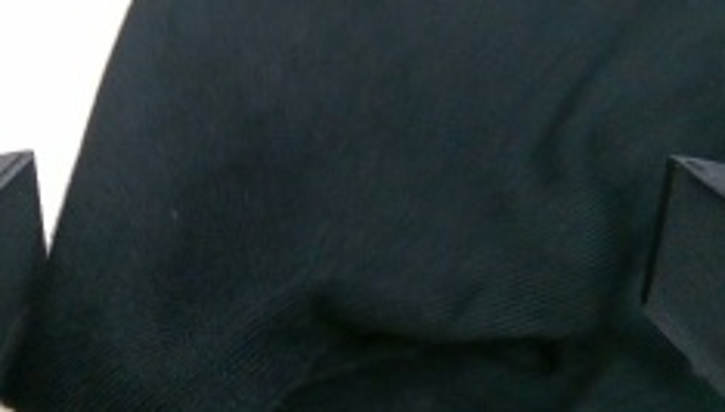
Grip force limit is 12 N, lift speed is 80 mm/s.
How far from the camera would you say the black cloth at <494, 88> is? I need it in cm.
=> ~16.6 centimeters
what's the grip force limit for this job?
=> The grip force limit is 12 N.
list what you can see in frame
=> Dark fabric, two black gripper fingers and a patch of white background.
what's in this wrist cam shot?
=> A close-up of dark, wrinkled fabric between two black gripper fingers, with a bright white area at the upper left.
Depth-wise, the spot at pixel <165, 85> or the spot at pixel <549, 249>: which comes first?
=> the spot at pixel <165, 85>
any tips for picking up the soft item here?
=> Pinch a raised fold gently and lift slowly so it doesn't slip out.
